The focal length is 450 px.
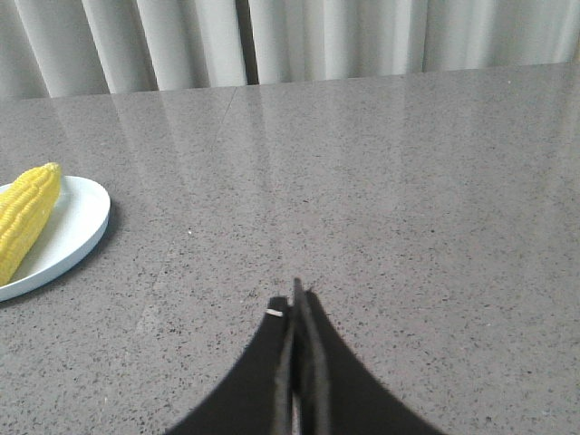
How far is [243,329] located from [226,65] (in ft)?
1.749

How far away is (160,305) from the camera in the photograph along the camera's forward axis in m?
0.345

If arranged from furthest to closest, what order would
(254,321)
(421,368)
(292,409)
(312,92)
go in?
(312,92), (254,321), (421,368), (292,409)

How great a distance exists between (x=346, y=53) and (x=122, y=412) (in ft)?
2.018

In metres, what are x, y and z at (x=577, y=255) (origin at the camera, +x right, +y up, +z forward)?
(0.228, -0.038, 0.352)

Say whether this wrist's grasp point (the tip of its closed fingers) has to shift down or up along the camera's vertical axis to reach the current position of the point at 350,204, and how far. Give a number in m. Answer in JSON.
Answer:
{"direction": "up", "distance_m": 0.035}

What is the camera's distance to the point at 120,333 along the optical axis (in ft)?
1.070

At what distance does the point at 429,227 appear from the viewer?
1.296ft

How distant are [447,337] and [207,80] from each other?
62.6 centimetres

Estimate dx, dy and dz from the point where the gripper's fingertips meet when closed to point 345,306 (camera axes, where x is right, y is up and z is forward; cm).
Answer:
(4.0, -4.1, 21.2)

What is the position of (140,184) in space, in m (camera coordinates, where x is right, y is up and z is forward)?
(-0.165, 0.025, 0.503)

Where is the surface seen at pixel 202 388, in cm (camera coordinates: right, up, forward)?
(-5.3, -11.5, 28.4)

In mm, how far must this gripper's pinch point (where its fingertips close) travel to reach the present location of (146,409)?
204

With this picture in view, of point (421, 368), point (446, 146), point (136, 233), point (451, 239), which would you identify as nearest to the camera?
point (421, 368)

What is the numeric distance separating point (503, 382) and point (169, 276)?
25.3 centimetres

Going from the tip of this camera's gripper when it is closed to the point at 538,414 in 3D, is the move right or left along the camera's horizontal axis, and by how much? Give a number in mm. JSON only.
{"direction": "right", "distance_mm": 138}

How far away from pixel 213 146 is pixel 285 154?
0.100 meters

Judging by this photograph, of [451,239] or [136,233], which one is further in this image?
[136,233]

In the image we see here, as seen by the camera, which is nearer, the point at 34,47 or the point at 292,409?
the point at 292,409

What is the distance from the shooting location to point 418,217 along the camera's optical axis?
41.0 centimetres

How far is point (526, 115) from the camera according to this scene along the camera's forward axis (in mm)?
562

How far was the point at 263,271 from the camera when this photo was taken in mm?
367

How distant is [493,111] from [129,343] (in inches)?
20.08

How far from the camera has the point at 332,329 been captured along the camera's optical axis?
9.4 cm

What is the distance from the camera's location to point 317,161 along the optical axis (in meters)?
0.512

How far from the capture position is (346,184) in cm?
46.6

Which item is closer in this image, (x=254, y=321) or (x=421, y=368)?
(x=421, y=368)
